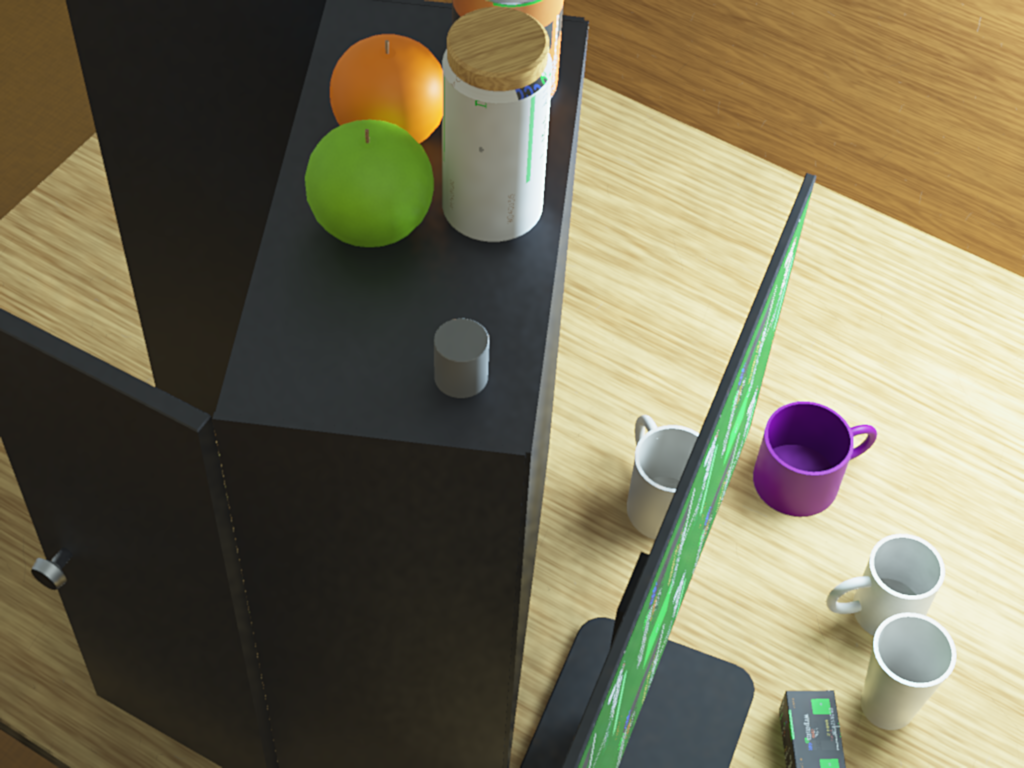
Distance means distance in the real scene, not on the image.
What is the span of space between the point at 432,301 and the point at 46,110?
212.3 cm

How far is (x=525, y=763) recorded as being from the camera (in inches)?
58.33

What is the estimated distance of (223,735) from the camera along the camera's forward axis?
1.410 metres

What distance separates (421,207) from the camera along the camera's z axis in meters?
1.068

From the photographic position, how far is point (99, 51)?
4.180 feet

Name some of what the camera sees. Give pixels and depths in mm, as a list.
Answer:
- cylinder (461,358): 1004 mm
- jar (495,123): 1012 mm

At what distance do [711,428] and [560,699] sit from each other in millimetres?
474

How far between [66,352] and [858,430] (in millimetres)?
849

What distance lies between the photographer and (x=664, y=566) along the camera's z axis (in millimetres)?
1110

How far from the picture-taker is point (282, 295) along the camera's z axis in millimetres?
1075

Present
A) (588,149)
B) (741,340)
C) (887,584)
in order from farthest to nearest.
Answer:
(588,149), (887,584), (741,340)

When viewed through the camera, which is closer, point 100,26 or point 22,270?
point 100,26

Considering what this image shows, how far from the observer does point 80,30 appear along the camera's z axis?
1256 mm

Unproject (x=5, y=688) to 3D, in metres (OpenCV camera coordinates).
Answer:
(-0.453, 0.272, 1.517)

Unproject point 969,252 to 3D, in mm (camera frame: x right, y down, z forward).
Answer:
(501, -144, 1859)

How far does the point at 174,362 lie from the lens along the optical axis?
62.63 inches

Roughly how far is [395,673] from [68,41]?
7.069 ft

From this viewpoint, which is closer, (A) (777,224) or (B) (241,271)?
(B) (241,271)
